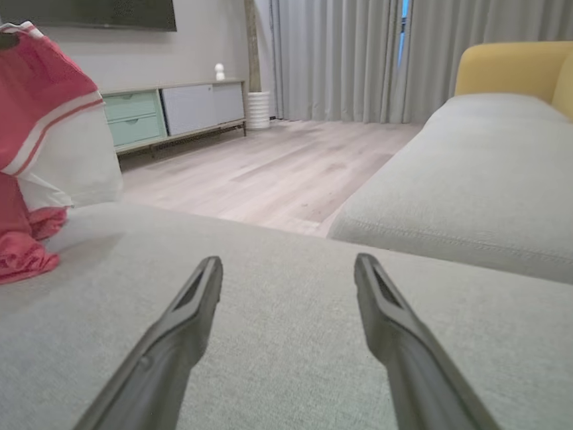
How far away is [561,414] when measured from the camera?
0.16 meters

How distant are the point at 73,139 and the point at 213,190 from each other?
4.655 ft

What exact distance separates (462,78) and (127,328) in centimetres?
274.3

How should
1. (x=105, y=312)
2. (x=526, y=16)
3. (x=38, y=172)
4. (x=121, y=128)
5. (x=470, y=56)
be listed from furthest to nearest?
(x=526, y=16)
(x=470, y=56)
(x=121, y=128)
(x=38, y=172)
(x=105, y=312)

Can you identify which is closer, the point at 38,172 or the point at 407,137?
the point at 38,172

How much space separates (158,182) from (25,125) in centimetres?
169.4

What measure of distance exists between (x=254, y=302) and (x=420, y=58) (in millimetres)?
3580

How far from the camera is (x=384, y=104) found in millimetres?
3498

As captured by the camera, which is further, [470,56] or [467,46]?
[467,46]

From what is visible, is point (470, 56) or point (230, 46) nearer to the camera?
point (470, 56)

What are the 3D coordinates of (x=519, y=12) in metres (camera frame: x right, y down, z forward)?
(1.911, -1.658, 2.732)

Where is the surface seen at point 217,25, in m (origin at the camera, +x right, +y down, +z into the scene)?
(-0.633, -1.739, 3.110)

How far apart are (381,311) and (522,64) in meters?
2.71

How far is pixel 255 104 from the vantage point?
3.33 m

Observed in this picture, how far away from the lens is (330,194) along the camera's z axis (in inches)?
63.32

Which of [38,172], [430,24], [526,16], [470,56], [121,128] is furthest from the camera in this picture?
[430,24]

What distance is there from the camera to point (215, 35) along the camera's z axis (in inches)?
121.85

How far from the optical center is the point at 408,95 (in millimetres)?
3359

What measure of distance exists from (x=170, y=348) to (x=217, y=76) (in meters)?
3.27

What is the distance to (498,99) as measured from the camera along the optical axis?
179.1 centimetres

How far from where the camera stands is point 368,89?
352.4cm

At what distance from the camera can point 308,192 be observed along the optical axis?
1.66m

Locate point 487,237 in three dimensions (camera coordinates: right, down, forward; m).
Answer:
(0.273, 0.030, 0.443)
